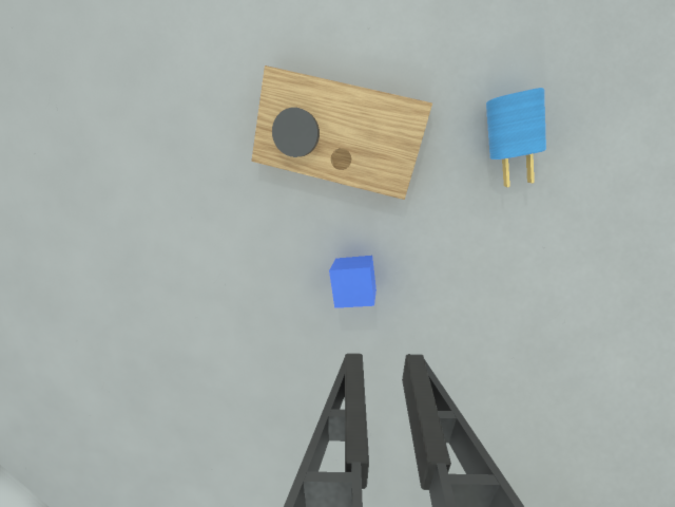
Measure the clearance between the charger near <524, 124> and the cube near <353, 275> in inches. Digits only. 3.5
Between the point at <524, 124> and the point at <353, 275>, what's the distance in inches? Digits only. 4.9
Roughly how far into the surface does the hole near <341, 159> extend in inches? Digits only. 0.3
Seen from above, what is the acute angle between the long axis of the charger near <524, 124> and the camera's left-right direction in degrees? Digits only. 79
